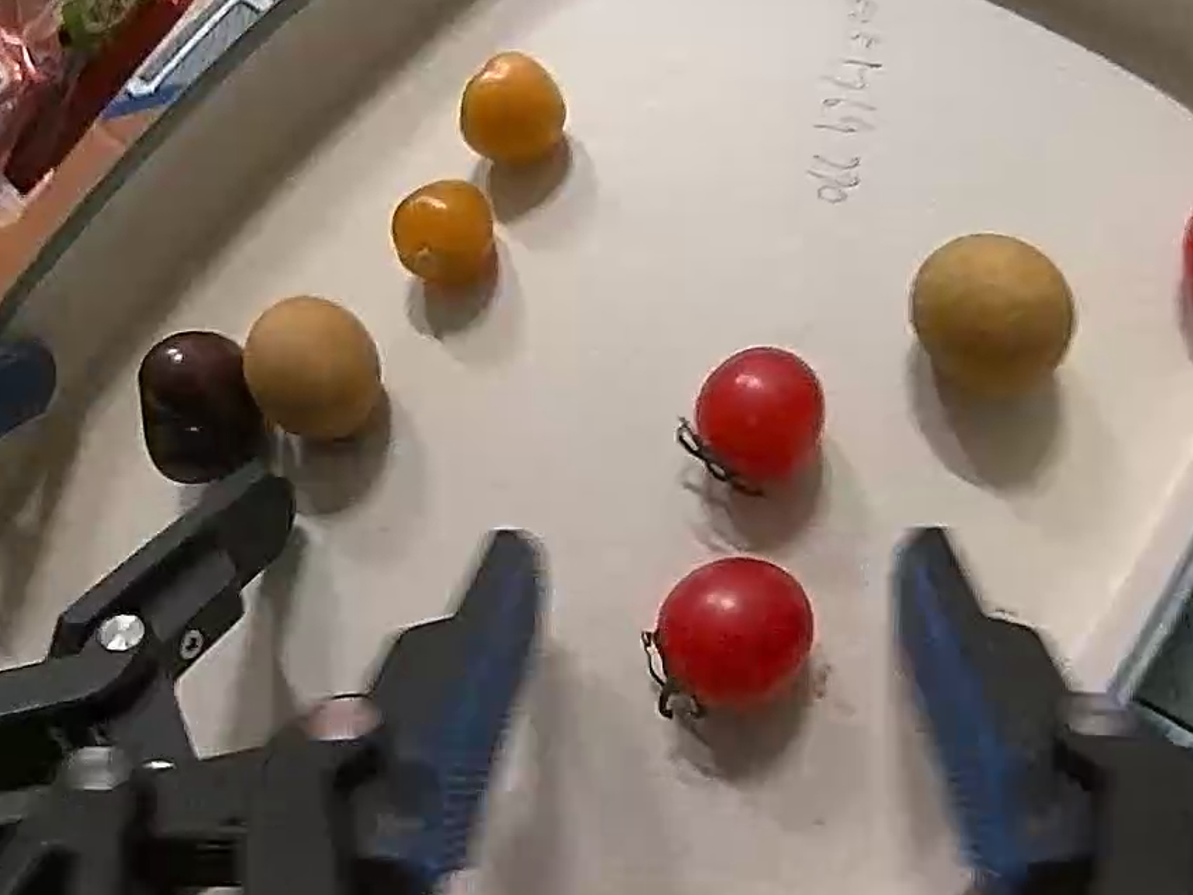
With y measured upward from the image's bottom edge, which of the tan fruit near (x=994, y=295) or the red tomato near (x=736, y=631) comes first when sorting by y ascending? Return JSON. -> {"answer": "the red tomato"}
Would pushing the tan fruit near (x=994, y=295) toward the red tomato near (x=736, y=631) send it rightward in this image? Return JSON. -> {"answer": "no"}
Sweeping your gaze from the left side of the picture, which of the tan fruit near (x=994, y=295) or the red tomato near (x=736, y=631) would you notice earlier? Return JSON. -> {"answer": "the red tomato"}
